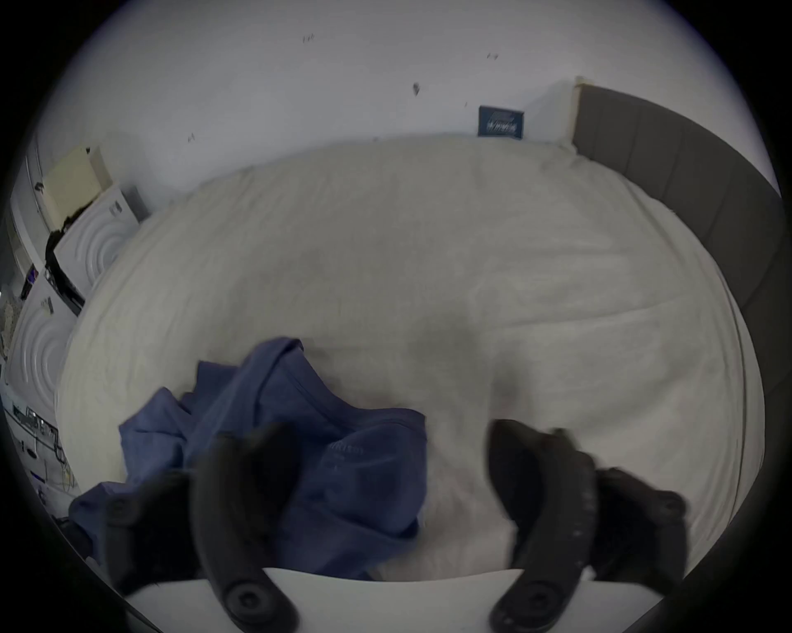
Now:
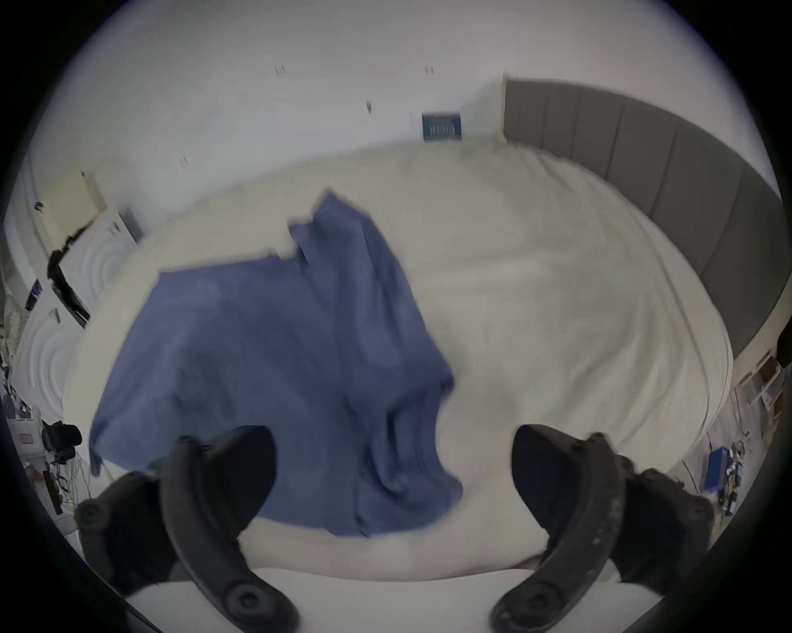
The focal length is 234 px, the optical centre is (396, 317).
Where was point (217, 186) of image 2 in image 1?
[227, 167]
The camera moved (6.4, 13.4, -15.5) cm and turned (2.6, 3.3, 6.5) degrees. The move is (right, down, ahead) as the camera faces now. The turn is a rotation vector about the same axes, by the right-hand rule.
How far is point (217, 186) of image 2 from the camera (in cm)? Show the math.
Same point in image 1: (227, 167)
Lens distortion: too large to triangulate
Depth ~ 85.0 cm
